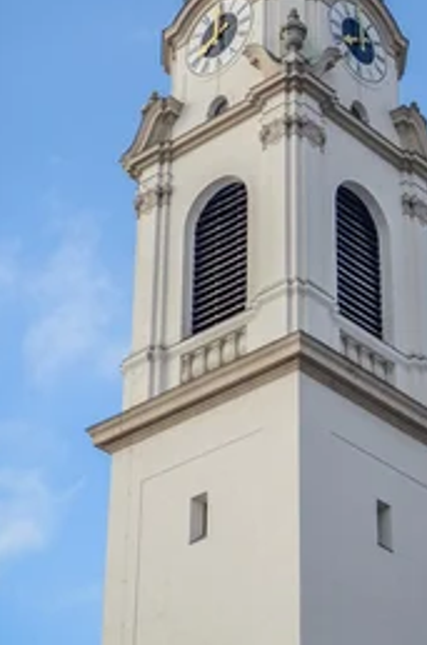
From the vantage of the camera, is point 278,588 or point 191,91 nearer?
point 278,588

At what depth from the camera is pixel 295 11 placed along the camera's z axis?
42417mm

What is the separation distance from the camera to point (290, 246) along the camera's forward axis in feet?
122

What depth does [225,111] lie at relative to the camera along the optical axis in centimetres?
4180

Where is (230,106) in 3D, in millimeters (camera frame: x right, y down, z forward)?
(448, -5546, 41974)

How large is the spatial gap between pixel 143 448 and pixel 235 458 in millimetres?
3195

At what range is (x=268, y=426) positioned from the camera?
113ft

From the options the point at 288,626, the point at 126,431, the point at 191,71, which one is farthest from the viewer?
the point at 191,71

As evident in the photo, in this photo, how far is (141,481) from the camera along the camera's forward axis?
36918 mm

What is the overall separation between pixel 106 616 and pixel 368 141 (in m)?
14.2

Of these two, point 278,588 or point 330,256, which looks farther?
point 330,256

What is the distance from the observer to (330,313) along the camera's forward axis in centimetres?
3693

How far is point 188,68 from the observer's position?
45114mm

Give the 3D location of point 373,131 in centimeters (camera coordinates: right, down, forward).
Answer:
(414, -495, 4226)

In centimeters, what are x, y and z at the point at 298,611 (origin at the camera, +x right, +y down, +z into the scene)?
(162, 549, 3135)

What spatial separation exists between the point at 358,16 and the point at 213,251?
389 inches

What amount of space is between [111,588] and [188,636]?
3.11 metres

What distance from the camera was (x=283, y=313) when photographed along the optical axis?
1420 inches

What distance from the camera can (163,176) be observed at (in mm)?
42418

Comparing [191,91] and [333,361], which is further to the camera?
[191,91]

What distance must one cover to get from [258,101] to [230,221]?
3.24 metres

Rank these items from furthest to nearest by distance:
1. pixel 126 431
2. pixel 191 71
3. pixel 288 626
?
1. pixel 191 71
2. pixel 126 431
3. pixel 288 626

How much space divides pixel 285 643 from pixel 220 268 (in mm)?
11024
